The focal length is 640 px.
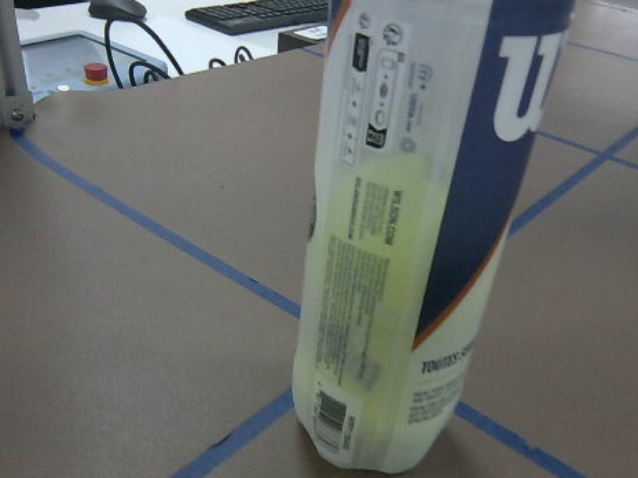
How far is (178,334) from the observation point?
348mm

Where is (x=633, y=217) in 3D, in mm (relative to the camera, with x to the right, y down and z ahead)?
(254, -17, 512)

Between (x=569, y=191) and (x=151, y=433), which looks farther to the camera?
(x=569, y=191)

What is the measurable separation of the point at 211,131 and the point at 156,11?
0.83 m

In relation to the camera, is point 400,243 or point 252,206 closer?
point 400,243

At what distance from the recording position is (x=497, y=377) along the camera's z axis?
34.0cm

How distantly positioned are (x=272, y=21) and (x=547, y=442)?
1.13 meters

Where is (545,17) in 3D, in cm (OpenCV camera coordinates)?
(6.1, -5.9, 17.2)

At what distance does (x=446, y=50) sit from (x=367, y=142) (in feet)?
0.12

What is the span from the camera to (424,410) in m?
0.25

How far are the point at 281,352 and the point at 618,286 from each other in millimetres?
239

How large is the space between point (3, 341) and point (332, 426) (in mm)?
183

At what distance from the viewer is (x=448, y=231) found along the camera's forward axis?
20.4 cm

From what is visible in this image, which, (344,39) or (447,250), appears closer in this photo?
(344,39)

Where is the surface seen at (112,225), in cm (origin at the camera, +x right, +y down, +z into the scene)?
(-13.9, -0.9, 43.5)

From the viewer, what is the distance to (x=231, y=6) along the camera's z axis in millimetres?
1342

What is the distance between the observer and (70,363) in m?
0.32

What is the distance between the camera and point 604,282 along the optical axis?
428mm

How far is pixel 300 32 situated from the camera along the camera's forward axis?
40.49 inches

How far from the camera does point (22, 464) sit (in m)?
0.27

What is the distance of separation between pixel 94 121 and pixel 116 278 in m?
0.24

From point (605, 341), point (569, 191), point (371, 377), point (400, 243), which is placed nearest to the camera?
point (400, 243)

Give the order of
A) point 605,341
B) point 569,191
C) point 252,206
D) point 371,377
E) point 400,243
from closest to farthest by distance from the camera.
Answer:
point 400,243
point 371,377
point 605,341
point 252,206
point 569,191
